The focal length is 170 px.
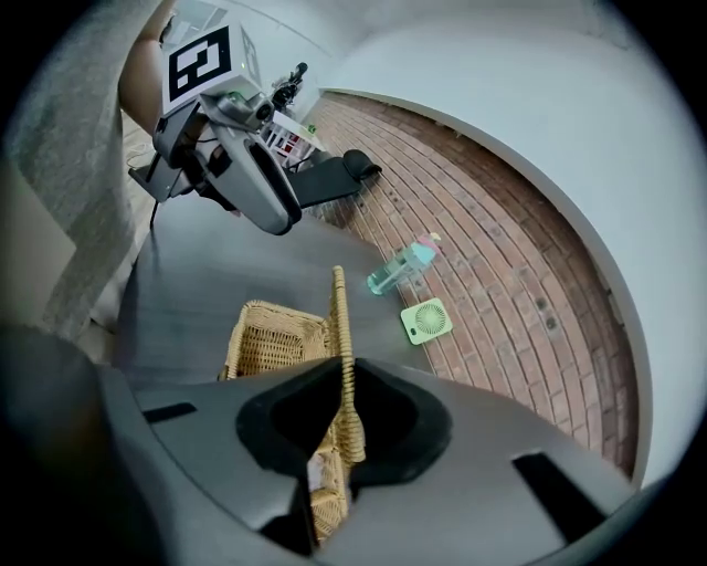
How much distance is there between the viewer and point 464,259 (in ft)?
1.824

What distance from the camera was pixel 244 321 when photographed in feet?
0.558

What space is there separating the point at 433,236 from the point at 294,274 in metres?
0.391

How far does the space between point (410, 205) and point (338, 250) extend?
45.5cm

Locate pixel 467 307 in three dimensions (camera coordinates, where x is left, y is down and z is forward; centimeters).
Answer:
(-41.6, 10.3, 52.5)

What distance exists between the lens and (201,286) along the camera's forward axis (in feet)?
0.726

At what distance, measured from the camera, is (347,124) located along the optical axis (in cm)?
130.5

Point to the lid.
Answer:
(340, 322)

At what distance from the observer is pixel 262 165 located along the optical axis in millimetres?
147

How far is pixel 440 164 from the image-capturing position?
65.1 cm

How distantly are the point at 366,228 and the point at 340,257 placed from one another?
0.449m

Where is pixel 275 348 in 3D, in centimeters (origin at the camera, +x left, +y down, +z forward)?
(12.6, 11.5, 25.0)

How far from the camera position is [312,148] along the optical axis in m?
1.437

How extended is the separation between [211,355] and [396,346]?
468 millimetres

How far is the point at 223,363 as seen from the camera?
19.2 cm

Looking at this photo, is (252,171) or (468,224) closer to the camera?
(252,171)

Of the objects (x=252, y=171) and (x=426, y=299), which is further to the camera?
(x=426, y=299)
